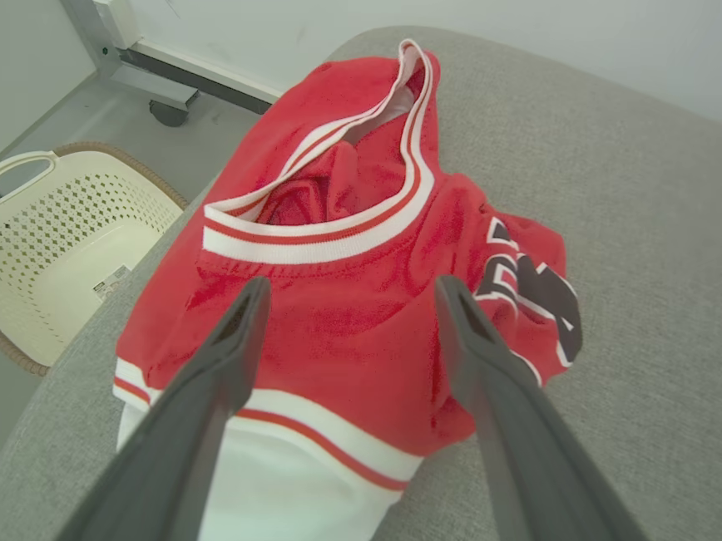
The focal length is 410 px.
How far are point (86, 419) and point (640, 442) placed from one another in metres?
0.26

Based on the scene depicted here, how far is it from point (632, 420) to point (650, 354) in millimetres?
38

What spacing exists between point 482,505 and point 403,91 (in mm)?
211

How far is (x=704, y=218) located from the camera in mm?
256

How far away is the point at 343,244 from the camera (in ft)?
0.53

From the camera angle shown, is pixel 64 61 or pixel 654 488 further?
pixel 64 61

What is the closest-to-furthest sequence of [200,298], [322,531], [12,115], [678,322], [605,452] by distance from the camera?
1. [322,531]
2. [200,298]
3. [605,452]
4. [678,322]
5. [12,115]

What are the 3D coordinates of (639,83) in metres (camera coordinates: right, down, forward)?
(0.308, -0.208, 0.444)

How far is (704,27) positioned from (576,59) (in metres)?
0.11

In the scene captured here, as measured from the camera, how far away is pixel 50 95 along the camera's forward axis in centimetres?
65.9

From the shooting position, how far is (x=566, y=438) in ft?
0.21

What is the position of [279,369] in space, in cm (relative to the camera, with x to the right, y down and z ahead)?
(-3.0, 3.6, 14.5)

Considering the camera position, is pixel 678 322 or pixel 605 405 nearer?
pixel 605 405

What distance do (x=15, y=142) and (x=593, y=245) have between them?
83.9cm

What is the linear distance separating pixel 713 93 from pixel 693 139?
18.5cm

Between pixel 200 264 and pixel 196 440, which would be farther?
pixel 200 264

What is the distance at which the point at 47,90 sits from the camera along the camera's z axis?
0.65m

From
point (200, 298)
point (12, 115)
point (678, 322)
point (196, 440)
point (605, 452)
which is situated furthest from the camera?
point (12, 115)

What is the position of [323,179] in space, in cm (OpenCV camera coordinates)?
(-1.7, -4.1, 18.3)

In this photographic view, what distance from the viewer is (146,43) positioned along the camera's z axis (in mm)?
708

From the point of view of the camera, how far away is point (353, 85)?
22.8cm

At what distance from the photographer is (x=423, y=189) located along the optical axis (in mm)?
171

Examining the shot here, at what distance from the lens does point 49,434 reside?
18.3cm
